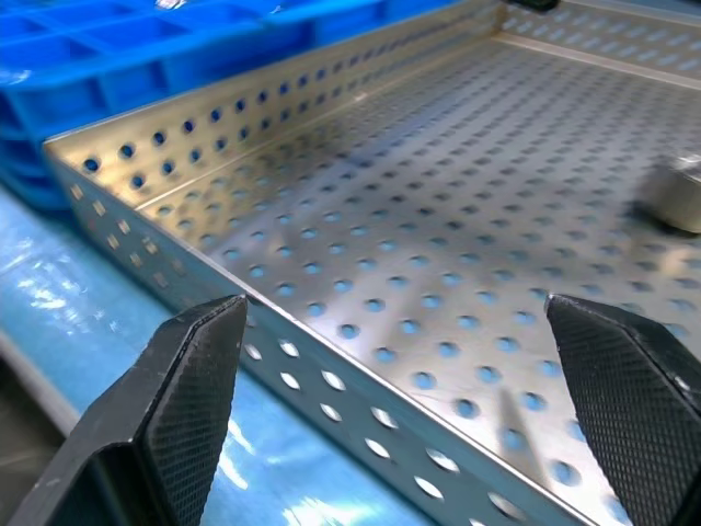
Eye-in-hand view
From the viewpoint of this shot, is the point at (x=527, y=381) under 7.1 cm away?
no
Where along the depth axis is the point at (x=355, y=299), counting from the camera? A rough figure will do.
17 cm
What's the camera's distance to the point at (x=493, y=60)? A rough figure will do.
37 cm
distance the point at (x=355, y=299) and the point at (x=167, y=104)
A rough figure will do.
12 cm
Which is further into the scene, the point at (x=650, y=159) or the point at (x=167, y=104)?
the point at (x=650, y=159)
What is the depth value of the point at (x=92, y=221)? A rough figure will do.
18 cm
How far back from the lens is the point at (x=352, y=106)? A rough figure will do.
29 cm
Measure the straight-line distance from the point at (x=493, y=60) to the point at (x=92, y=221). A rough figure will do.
34 cm
